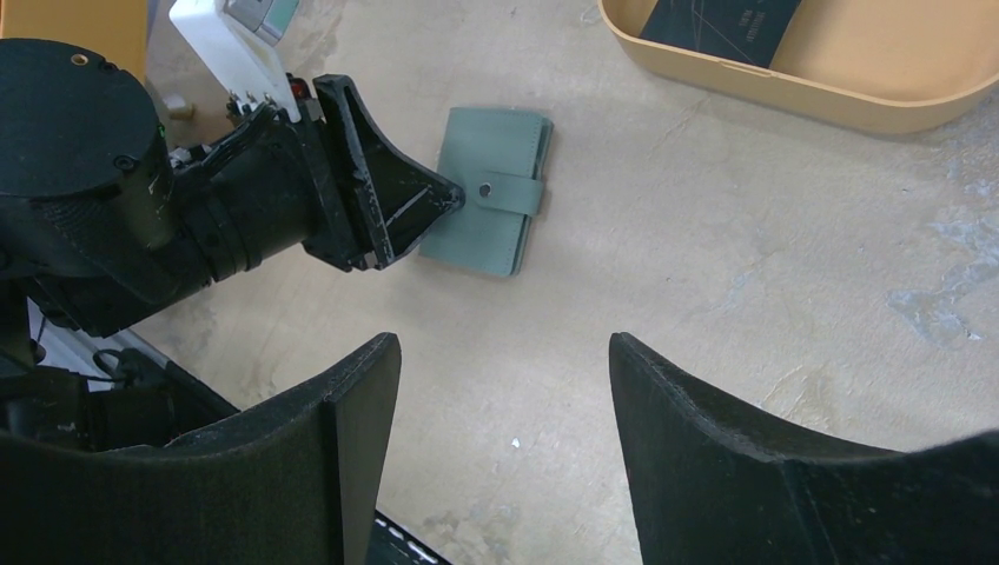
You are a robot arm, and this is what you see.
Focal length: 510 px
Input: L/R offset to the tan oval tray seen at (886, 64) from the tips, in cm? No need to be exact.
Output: 18 cm right, approximately.
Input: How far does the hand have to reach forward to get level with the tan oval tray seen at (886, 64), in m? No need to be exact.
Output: Around 0.15 m to go.
